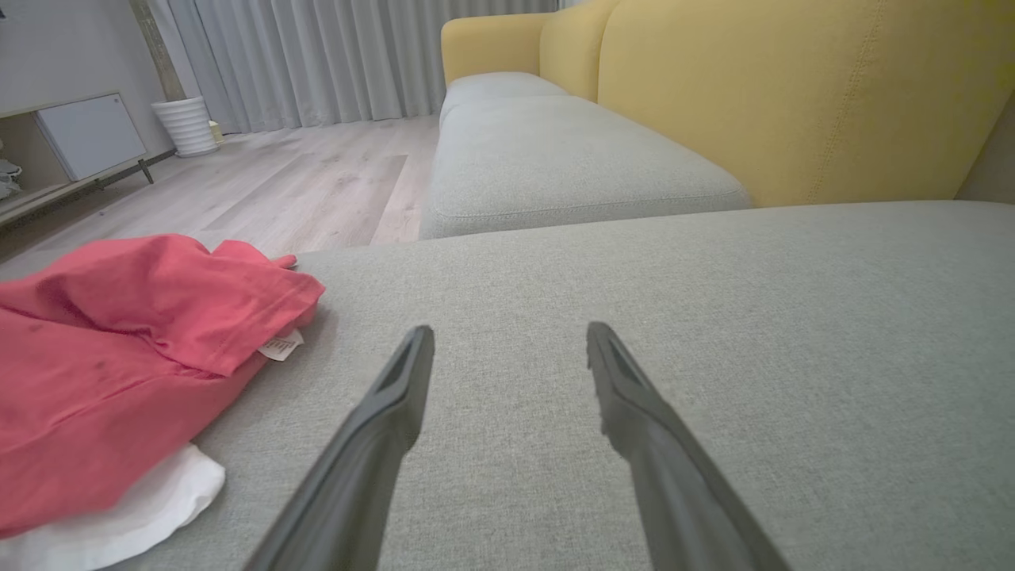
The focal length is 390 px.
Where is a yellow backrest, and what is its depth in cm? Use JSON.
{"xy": [836, 96], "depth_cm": 52.3}
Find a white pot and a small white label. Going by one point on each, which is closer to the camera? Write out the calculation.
White pot: at (181, 113), depth ≈ 258.4 cm
Small white label: at (280, 346), depth ≈ 26.2 cm
Compare the depths: 26.2 < 258.4
Closer to the camera: small white label
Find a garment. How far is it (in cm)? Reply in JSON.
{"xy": [139, 323], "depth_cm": 22.5}
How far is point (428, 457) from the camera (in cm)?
20.5
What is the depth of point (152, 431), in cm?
19.6
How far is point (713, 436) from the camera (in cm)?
20.2
